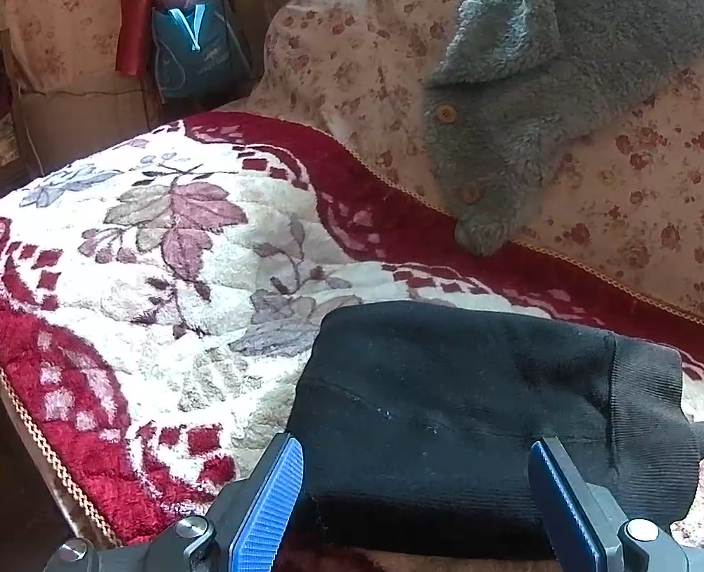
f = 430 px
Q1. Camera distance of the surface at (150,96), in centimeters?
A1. Approx. 103.4 cm.

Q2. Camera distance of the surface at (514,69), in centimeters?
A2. Approx. 47.0 cm.

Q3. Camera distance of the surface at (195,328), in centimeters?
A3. Approx. 38.8 cm.

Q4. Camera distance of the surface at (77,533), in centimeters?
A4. Approx. 24.4 cm.

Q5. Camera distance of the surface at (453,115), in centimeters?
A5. Approx. 53.3 cm.

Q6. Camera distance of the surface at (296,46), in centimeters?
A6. Approx. 71.6 cm.

